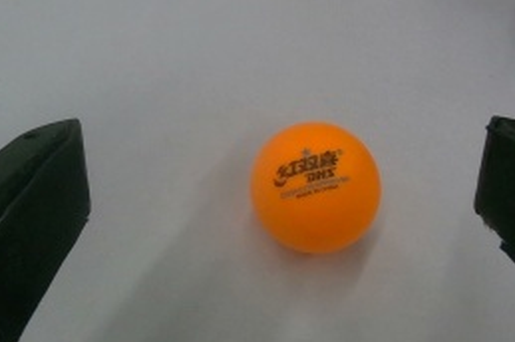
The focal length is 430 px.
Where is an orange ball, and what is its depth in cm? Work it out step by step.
Pixel: (317, 187)
Endpoints: (251, 186), (380, 186)
Span in the image = 380 - 251 = 129 px
Actual span ~ 3.7 cm
Distance from the camera = focal length * actual span / span in the image = 430 * 3.7 / 129 = 12.3 cm
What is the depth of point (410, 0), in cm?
26.2
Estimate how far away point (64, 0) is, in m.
0.222
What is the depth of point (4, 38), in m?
0.197
